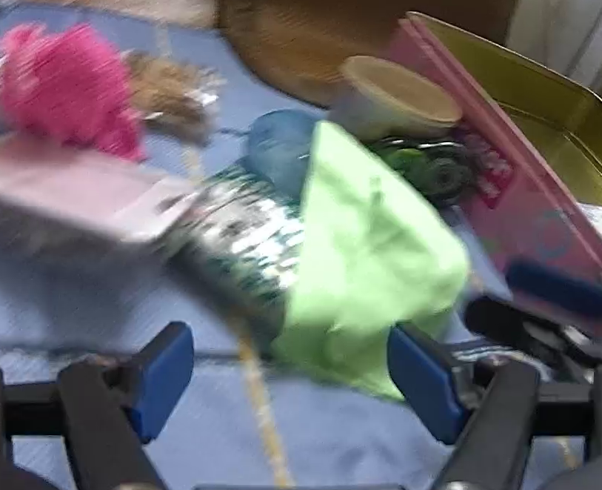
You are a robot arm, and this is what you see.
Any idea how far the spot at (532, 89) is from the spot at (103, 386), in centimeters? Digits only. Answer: 58.4
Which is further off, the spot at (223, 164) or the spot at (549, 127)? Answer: spot at (549, 127)
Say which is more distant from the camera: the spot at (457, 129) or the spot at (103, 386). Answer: spot at (457, 129)
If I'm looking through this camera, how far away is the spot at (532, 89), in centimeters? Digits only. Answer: 55.7
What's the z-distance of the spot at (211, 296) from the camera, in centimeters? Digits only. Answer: 22.9
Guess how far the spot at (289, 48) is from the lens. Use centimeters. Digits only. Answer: 46.9
